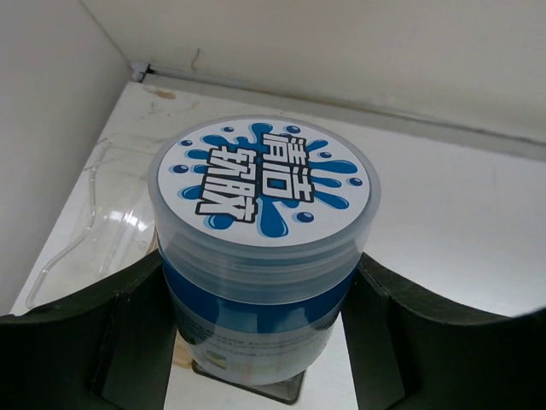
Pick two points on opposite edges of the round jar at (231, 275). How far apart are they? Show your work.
Real size ~ 8.8 cm
Endpoints: (200, 365), (288, 119)
Apparent size = sqrt((288 - 200)**2 + (365 - 119)**2) = 261 px
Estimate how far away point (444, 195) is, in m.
0.329
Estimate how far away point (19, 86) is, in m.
0.335
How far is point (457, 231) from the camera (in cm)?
31.6
